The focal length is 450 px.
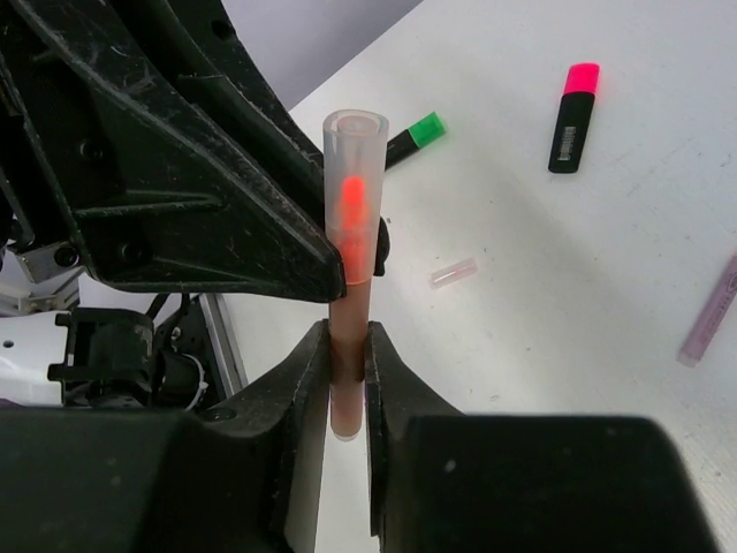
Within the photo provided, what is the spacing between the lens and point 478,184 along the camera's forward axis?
1.374 feet

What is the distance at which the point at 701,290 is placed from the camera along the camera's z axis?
12.02 inches

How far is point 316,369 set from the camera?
0.340ft

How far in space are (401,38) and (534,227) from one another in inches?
12.64

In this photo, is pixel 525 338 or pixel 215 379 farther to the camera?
pixel 215 379

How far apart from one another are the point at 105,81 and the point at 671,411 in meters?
0.341

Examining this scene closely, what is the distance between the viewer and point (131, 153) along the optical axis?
119 millimetres

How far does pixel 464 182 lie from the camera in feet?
1.402

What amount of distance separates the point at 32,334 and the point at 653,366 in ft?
1.501

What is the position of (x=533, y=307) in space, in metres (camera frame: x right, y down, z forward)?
(0.130, 0.019, 0.354)

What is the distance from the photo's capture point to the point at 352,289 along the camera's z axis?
4.55 inches

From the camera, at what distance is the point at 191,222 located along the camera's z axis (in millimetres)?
120

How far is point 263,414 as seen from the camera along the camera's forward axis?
0.245ft

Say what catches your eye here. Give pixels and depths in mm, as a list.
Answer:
- pink-capped highlighter (572, 115): 383 mm
- green-capped highlighter (415, 136): 458 mm
- purple pen (708, 311): 293 mm

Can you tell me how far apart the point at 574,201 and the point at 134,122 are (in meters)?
0.346

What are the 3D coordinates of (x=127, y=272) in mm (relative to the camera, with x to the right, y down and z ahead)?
(-72, -3, 134)

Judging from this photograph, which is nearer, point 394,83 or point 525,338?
point 525,338

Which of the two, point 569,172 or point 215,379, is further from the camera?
point 215,379
